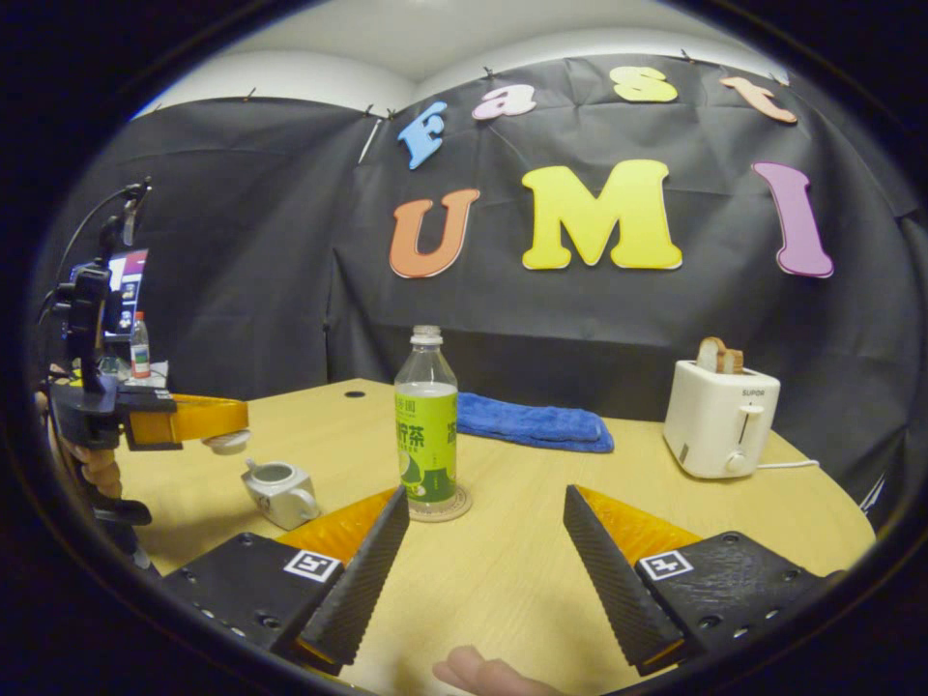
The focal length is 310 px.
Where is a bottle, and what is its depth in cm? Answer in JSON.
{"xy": [423, 380], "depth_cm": 27.3}
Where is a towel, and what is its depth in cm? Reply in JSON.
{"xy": [539, 426], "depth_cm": 51.1}
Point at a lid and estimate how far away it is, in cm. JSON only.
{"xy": [428, 336], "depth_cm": 28.3}
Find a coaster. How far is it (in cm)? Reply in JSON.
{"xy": [462, 501], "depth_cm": 31.2}
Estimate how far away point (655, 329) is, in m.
0.55
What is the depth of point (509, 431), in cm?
50.9
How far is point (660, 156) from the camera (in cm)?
49.0
